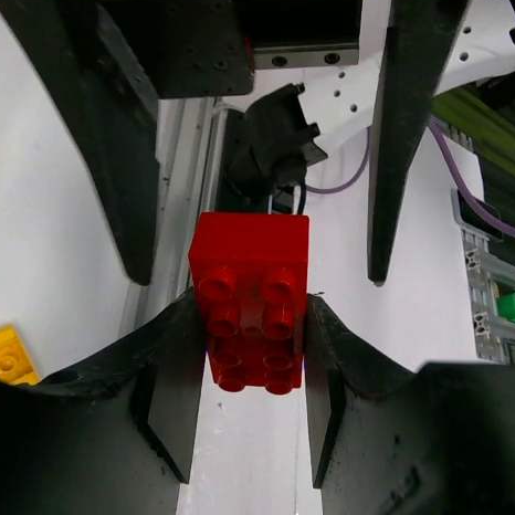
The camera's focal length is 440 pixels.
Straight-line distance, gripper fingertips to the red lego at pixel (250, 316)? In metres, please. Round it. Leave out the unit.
0.02
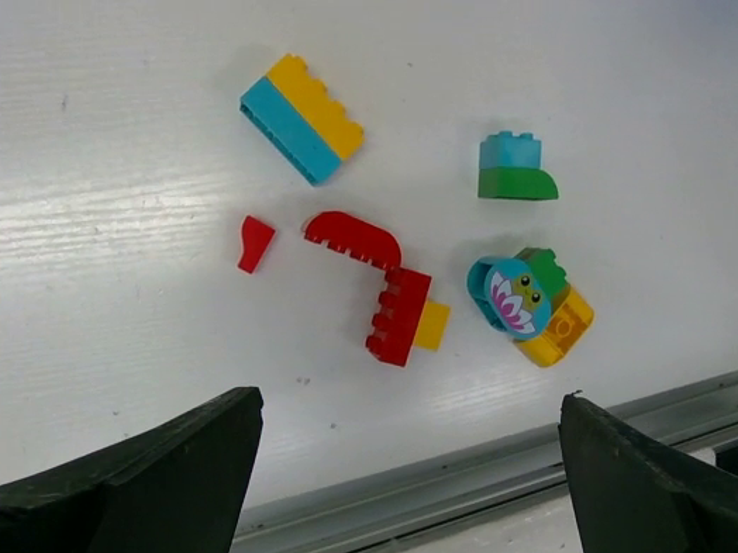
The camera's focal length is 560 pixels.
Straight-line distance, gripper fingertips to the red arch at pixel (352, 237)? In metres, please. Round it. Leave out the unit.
0.22
